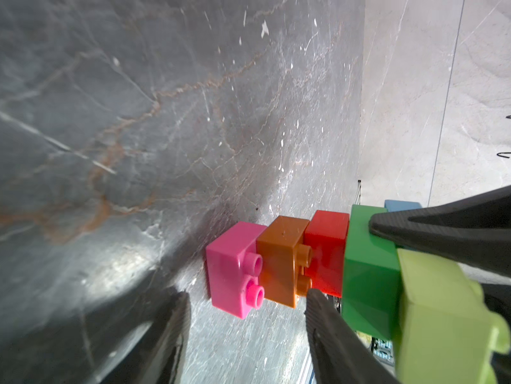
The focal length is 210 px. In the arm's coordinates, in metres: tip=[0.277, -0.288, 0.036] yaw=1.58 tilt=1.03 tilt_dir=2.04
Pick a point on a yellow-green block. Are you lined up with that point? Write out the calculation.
Yellow-green block: at (447, 341)
Where the gripper would land, going straight down: (247, 305)
Error right in the image ≈ 0.004 m
Error up in the image ≈ 0.010 m (measured parallel to the ground, though from here the point appears below the landing spot)
Image right, in the arm's axes = (cos(yaw), sin(yaw)) = (cos(1.58), sin(1.58)) = (-0.009, 1.000)
Image up, in the arm's axes = (-sin(yaw), cos(yaw)) = (-1.000, -0.009)
Move = error right × image right + error up × image up = 0.004 × (-0.009, 1.000) + 0.010 × (-1.000, -0.009) = (-0.010, 0.004) m
Goal = tip + move = (0.277, -0.288) + (-0.010, 0.004) = (0.267, -0.284) m
Length of the move = √((-0.010)² + 0.004²) = 0.011 m
Lined up (within 0.02 m)? 0.011 < 0.02, so yes
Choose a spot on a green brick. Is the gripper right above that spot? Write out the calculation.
Green brick: at (372, 275)
Where the gripper would land, going straight down: (247, 305)
Error right in the image ≈ 0.013 m
Error up in the image ≈ 0.020 m
Image right, in the arm's axes = (cos(yaw), sin(yaw)) = (cos(1.58), sin(1.58)) = (-0.009, 1.000)
Image up, in the arm's axes = (-sin(yaw), cos(yaw)) = (-1.000, -0.009)
Move = error right × image right + error up × image up = 0.013 × (-0.009, 1.000) + 0.020 × (-1.000, -0.009) = (-0.020, 0.013) m
Goal = tip + move = (0.277, -0.288) + (-0.020, 0.013) = (0.257, -0.275) m
Length of the move = √((-0.020)² + 0.013²) = 0.024 m
Lined up (within 0.02 m)? 0.024 ≥ 0.02, so no
